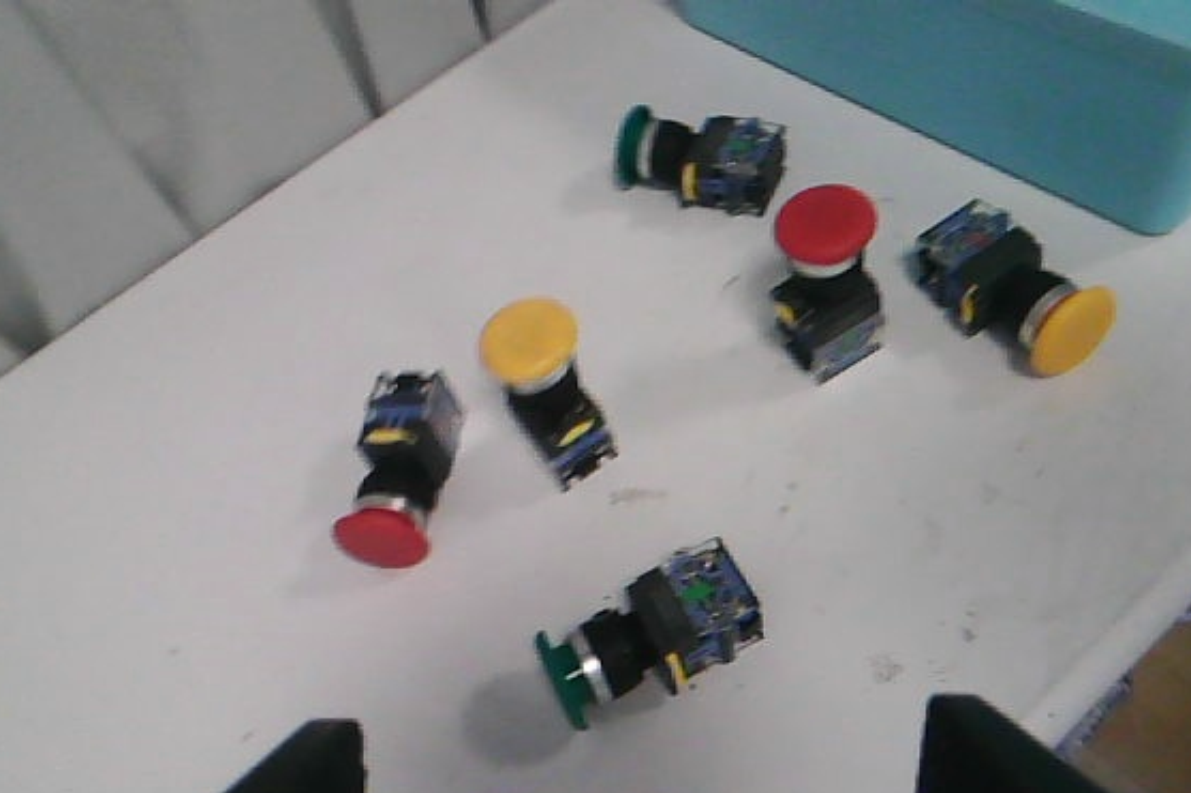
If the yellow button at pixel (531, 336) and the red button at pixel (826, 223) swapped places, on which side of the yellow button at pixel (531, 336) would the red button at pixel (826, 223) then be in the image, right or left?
left
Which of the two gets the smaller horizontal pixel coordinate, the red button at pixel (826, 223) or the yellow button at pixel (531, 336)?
the yellow button
